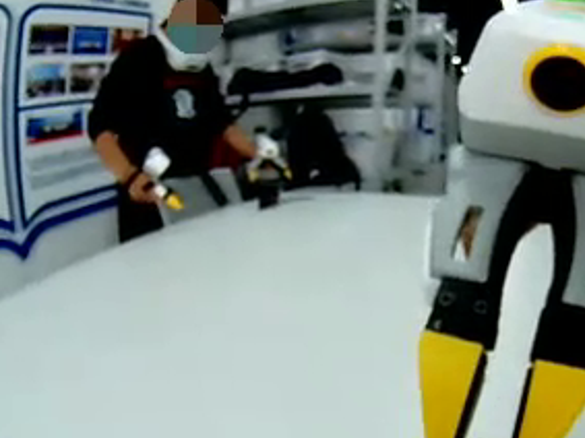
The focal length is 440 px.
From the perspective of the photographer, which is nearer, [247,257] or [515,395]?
[515,395]

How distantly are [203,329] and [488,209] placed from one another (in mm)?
563

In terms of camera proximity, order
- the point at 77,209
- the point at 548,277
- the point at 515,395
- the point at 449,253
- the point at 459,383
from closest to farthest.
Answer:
the point at 459,383 → the point at 449,253 → the point at 515,395 → the point at 548,277 → the point at 77,209

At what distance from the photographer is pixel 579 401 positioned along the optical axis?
9.9 centimetres

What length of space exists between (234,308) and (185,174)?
934mm

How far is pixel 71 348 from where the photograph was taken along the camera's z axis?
626mm

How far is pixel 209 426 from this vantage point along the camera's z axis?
0.417m

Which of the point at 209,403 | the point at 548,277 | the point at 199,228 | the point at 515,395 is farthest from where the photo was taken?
the point at 199,228

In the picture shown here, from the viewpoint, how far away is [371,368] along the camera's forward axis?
1.617 feet

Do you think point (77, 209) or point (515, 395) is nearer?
point (515, 395)

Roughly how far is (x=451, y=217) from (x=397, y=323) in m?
0.481

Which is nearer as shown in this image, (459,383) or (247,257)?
(459,383)

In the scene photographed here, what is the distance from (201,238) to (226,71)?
7.934ft

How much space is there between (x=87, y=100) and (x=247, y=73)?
96.7 centimetres

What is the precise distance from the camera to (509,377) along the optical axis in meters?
0.430

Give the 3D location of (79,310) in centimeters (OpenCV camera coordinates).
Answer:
(-43.2, 15.0, 78.3)

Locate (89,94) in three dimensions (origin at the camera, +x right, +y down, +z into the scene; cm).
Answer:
(-122.0, -74.7, 229.9)

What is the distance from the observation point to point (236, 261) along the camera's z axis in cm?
98.7

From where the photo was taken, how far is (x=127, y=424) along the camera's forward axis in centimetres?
42.8

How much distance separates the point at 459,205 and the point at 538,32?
0.232 ft

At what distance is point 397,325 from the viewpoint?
595 millimetres

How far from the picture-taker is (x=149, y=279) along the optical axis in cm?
91.4

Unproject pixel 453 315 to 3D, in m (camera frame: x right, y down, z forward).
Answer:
(0.051, 0.031, 0.131)
